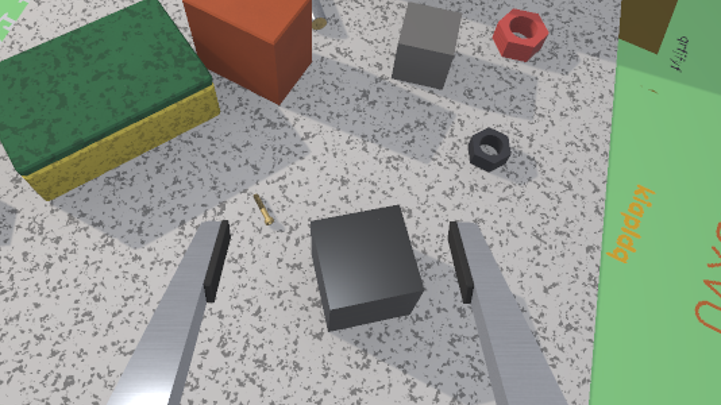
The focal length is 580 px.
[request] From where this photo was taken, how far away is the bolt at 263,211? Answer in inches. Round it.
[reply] Close to 11 in.
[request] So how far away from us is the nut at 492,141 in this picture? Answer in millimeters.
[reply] It's 313 mm away.
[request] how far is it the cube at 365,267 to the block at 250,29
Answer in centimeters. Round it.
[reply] 13 cm
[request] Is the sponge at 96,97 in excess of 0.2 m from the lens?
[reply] Yes
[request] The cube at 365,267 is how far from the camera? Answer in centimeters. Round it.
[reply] It's roughly 24 cm from the lens.
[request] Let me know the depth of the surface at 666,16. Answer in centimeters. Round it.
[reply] Its depth is about 37 cm.
